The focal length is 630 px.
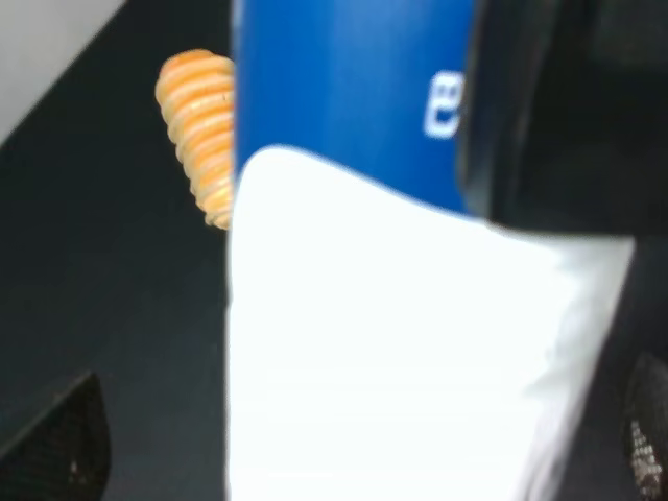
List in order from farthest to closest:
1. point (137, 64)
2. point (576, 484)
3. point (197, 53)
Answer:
1. point (137, 64)
2. point (197, 53)
3. point (576, 484)

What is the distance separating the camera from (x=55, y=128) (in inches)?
20.55

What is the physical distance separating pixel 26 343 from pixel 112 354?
0.067 metres

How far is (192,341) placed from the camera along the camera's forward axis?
42.7 cm

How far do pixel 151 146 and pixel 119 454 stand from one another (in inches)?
9.00

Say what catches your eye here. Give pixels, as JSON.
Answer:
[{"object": "bottle", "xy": [418, 355]}]

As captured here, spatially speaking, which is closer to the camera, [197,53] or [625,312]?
[625,312]

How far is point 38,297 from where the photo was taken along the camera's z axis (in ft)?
1.522

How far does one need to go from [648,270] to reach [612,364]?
0.062 metres

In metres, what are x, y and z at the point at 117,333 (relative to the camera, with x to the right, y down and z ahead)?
(-0.148, 0.060, 0.440)

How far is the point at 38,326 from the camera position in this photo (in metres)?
0.455

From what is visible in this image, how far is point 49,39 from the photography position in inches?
21.06

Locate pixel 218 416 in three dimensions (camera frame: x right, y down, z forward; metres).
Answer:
(-0.072, 0.108, 0.405)

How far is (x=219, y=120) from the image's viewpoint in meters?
0.447

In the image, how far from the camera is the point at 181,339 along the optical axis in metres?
0.429

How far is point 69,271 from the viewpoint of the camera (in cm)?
46.7

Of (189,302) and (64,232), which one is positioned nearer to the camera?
(189,302)

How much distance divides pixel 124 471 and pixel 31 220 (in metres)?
0.209
